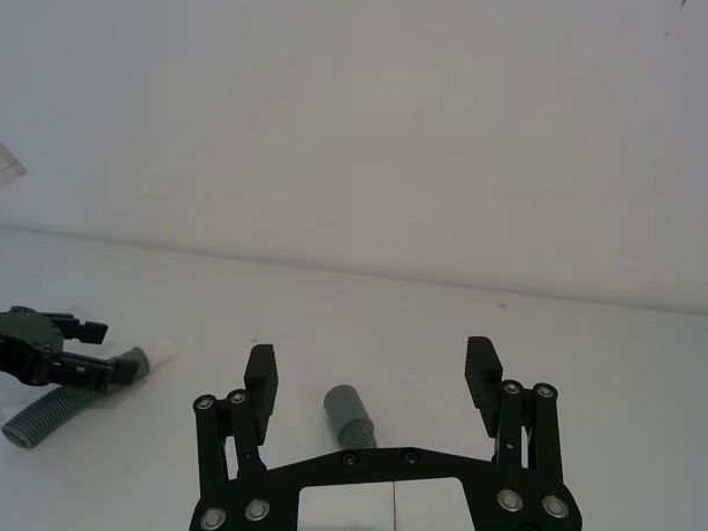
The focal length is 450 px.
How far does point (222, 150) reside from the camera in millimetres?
544

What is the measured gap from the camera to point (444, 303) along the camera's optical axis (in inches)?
20.12

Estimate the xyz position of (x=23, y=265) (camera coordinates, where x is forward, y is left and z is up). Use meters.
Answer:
(0.555, 0.409, 0.000)

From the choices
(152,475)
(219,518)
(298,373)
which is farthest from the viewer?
(298,373)

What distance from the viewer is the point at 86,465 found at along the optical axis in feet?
1.063

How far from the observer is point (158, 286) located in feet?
1.723

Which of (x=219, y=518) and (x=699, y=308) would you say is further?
(x=699, y=308)

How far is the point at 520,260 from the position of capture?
0.547 m

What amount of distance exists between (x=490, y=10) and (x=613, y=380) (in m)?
0.363

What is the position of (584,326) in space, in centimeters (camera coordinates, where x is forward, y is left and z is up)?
(48.5, -24.8, -6.6)

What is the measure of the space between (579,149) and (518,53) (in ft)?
0.390

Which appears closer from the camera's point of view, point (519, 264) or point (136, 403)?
point (136, 403)

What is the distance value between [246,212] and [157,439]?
313mm

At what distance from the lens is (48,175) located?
1.984 ft

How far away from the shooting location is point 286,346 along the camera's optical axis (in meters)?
0.440

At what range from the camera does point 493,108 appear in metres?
0.462

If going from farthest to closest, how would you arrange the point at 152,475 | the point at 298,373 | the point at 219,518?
the point at 298,373 > the point at 152,475 > the point at 219,518

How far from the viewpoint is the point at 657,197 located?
47.9 centimetres

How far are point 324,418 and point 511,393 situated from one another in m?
0.252

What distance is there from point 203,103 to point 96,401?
33.5cm

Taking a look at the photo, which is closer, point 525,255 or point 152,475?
point 152,475

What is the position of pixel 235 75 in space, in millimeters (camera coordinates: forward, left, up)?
(493, 130, 209)

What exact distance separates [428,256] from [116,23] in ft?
1.444
